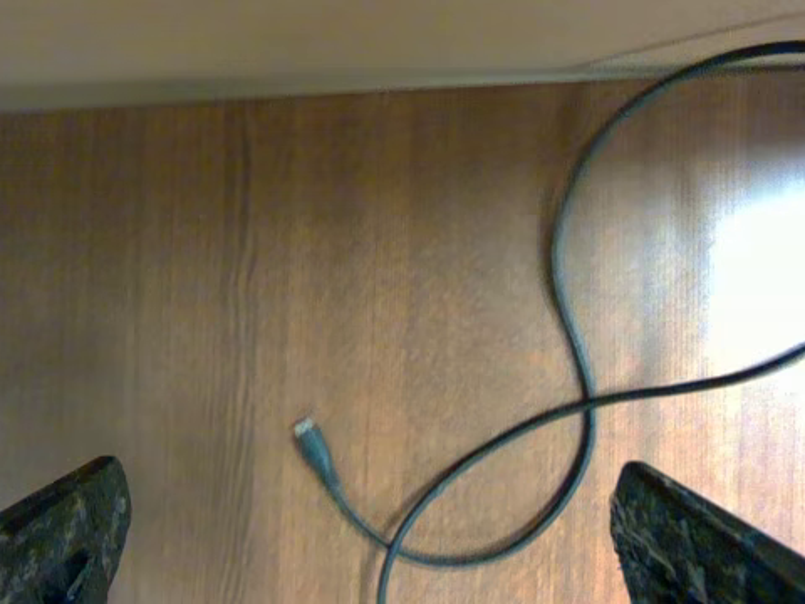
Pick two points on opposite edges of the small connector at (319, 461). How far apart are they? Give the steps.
Real size ≈ 4.7 cm
Endpoints: (301, 422), (332, 489)
Apparent size = √((332 − 301)² + (489 − 422)²) = 74 px
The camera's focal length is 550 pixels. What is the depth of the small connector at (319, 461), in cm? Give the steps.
Depth = focal length × real size / apparent size = 550 × 4.7 / 74 = 34.9 cm
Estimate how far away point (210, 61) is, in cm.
31.9
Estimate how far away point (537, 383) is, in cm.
32.7
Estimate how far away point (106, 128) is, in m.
0.390
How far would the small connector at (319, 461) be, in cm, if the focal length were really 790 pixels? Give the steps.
Depth = focal length × real size / apparent size = 790 × 4.7 / 74 = 50.2 cm
